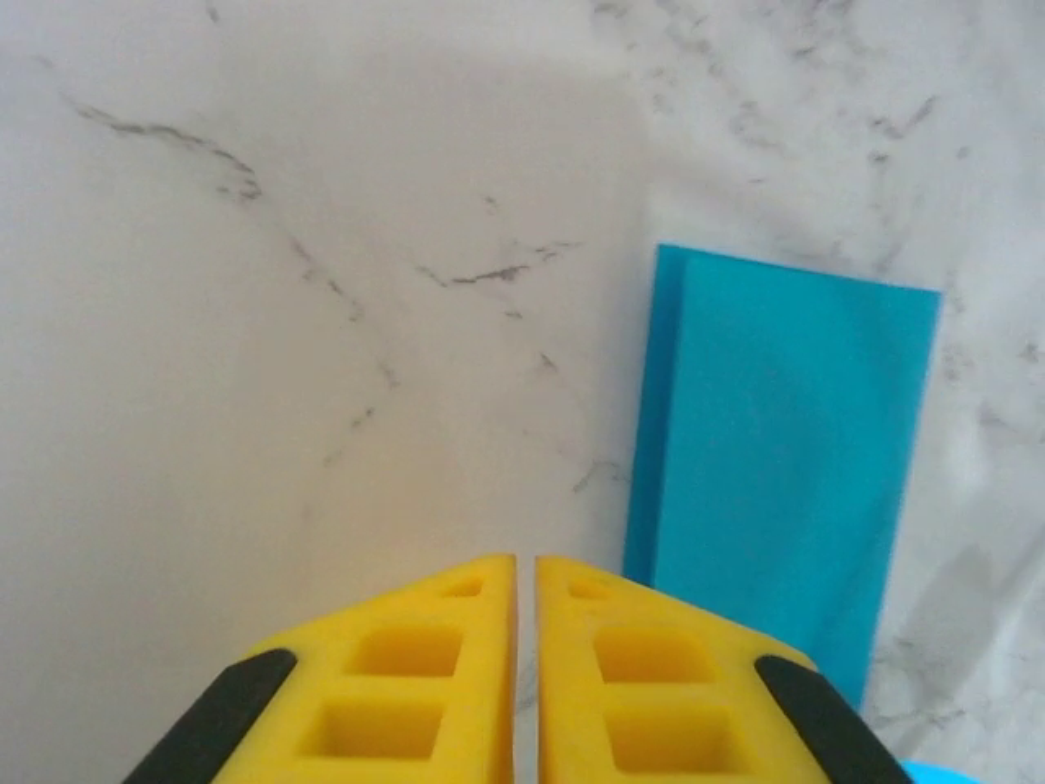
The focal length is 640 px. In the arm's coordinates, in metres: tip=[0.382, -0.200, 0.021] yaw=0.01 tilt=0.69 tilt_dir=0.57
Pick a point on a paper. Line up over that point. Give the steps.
Paper: pixel (786, 440)
Going straight down, the gripper lands at: (491, 563)
Offset right in the picture ≈ 0.071 m
Offset up in the picture ≈ 0.012 m
Picture right, in the arm's axes = (cos(yaw), sin(yaw)) = (cos(0.01), sin(0.01)) = (1.000, 0.010)
Picture up, in the arm's axes = (-sin(yaw), cos(yaw)) = (-0.010, 1.000)
Move = offset right * picture right + offset up * picture up = 0.071 * (1.000, 0.010) + 0.012 * (-0.010, 1.000) = (0.071, 0.013) m
Goal = tip + move = (0.382, -0.200) + (0.071, 0.013) = (0.453, -0.187) m
Distance to move = sqrt(0.071^2 + 0.013^2) = 0.072 m
Already lined up (within 0.02 m)? 0.072 >= 0.02, so no
